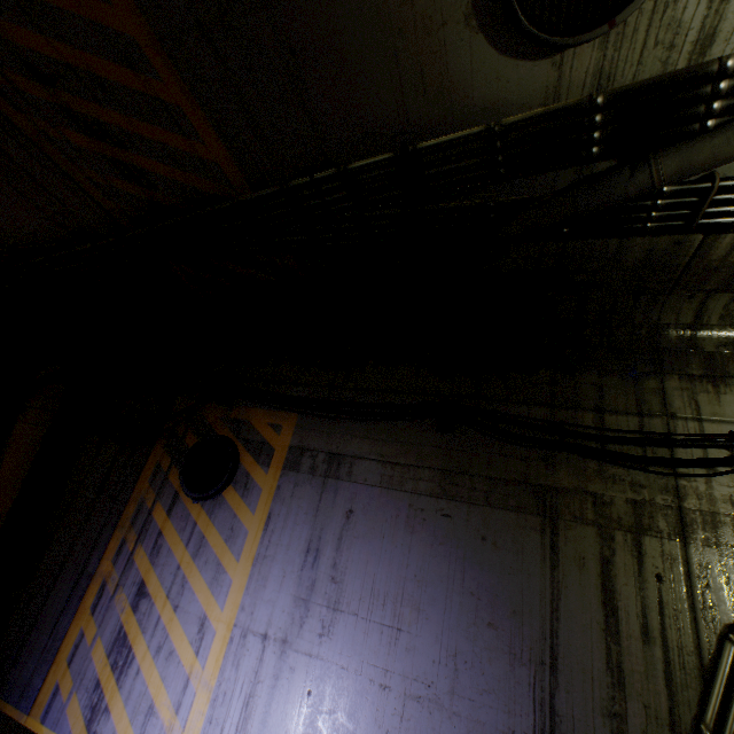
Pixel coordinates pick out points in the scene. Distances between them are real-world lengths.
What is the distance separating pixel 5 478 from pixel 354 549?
5797mm

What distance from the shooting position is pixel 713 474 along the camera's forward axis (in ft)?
10.4

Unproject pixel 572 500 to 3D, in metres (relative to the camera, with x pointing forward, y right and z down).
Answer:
(3.42, 1.92, 1.24)

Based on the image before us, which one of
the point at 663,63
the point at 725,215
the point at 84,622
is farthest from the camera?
the point at 84,622

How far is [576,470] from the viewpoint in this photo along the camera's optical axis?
3.52m

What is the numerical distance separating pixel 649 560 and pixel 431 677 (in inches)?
81.7

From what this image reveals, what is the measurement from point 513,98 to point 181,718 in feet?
19.4

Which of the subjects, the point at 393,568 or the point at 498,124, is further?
the point at 393,568

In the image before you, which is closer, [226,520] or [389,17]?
[389,17]

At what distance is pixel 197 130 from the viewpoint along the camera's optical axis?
3.16 meters

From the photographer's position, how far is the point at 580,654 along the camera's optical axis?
291 cm

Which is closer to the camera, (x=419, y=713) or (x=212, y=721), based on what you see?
(x=419, y=713)

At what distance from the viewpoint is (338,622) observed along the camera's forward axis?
11.5ft

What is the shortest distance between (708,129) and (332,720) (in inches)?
204

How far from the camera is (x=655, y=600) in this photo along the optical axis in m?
2.94

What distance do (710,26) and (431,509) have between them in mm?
3900

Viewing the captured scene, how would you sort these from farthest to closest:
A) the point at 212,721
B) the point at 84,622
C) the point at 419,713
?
1. the point at 84,622
2. the point at 212,721
3. the point at 419,713

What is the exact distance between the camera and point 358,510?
3.93 m

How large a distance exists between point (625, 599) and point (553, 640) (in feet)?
2.22

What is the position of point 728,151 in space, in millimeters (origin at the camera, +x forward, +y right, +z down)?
(2223, 2191, -1302)

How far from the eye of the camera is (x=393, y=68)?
245cm

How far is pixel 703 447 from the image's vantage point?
10.8 ft

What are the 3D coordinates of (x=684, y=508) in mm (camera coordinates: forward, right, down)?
(3158, 2729, 1219)
